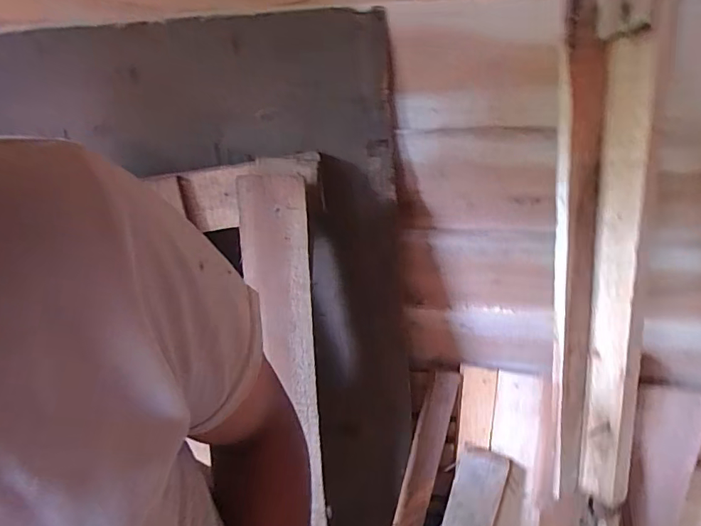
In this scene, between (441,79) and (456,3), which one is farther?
(441,79)

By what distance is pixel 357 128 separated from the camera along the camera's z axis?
70.4 cm

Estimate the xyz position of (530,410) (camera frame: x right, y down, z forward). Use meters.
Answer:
(0.341, 0.279, 0.894)

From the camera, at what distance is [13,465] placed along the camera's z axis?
0.534 ft

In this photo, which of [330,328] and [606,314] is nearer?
[606,314]

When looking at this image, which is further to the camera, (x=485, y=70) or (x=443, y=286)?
(x=443, y=286)

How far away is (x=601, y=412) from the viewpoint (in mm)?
613

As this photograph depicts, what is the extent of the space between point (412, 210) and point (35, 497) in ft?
2.24

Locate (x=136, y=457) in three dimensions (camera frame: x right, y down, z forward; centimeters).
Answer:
(-8.7, 7.9, 19.2)

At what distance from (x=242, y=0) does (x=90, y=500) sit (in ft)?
2.27

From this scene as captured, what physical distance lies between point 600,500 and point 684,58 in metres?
0.60

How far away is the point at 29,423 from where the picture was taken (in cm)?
16.6

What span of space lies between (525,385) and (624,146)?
1.643ft

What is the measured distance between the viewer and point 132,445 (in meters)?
0.19

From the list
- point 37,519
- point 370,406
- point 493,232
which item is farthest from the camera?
point 370,406

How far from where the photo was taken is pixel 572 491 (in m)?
0.66

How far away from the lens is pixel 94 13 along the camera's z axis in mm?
723

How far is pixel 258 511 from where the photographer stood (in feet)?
1.15

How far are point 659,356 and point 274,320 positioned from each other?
0.71 m

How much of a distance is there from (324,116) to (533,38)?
11.66 inches

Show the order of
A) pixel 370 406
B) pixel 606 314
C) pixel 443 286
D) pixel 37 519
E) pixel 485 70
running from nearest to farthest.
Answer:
pixel 37 519, pixel 606 314, pixel 485 70, pixel 443 286, pixel 370 406

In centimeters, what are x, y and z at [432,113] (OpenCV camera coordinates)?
(12.4, -22.6, 71.5)

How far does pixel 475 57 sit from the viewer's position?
650 millimetres
